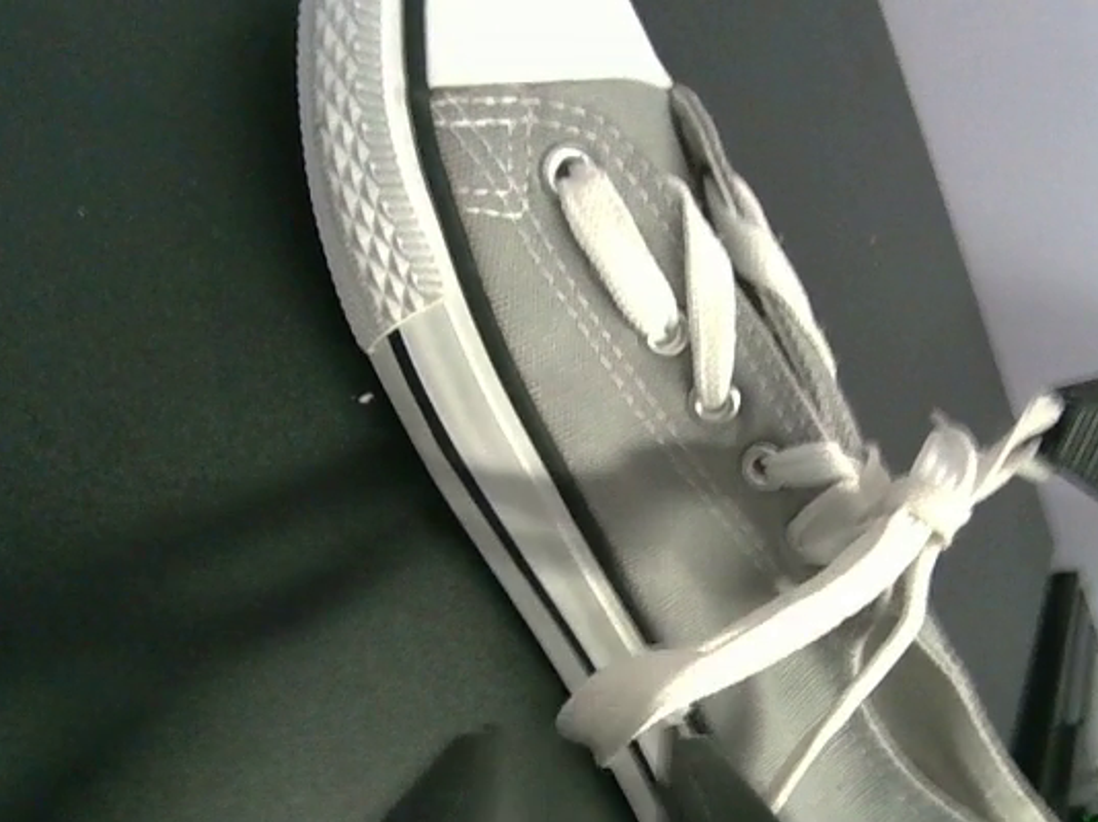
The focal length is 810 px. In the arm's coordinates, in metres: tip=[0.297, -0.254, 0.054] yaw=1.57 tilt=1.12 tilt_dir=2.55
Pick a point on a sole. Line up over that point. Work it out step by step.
Sole: pixel (383, 206)
Where the gripper would land: (347, 788)
Offset right in the picture: about -0.021 m, ignoring height (the point only appears right of the landing spot because of the viewpoint)
Offset up in the picture: about 0.087 m
Picture right, in the arm's axes = (cos(yaw), sin(yaw)) = (cos(1.57), sin(1.57)) = (0.001, 1.000)
Picture up, in the arm's axes = (-sin(yaw), cos(yaw)) = (-1.000, 0.001)
Move = offset right * picture right + offset up * picture up = -0.021 * (0.001, 1.000) + 0.087 * (-1.000, 0.001) = (-0.087, -0.021) m
New position = tip + move = (0.297, -0.254) + (-0.087, -0.021) = (0.210, -0.275) m
Distance to move = sqrt((-0.087)^2 + (-0.021)^2) = 0.089 m
Lined up already (within 0.02 m)? 0.089 >= 0.02, so no
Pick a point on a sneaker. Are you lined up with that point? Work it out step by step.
Sneaker: pixel (576, 303)
Where the gripper would land: (347, 788)
Offset right in the picture: about 0.012 m
Offset up in the picture: about 0.080 m
Picture right, in the arm's axes = (cos(yaw), sin(yaw)) = (cos(1.57), sin(1.57)) = (0.001, 1.000)
Picture up, in the arm's axes = (-sin(yaw), cos(yaw)) = (-1.000, 0.001)
Move = offset right * picture right + offset up * picture up = 0.012 * (0.001, 1.000) + 0.080 * (-1.000, 0.001) = (-0.080, 0.012) m
New position = tip + move = (0.297, -0.254) + (-0.080, 0.012) = (0.217, -0.242) m
Distance to move = sqrt((-0.080)^2 + 0.012^2) = 0.081 m
Lined up (within 0.02 m)? 0.081 >= 0.02, so no
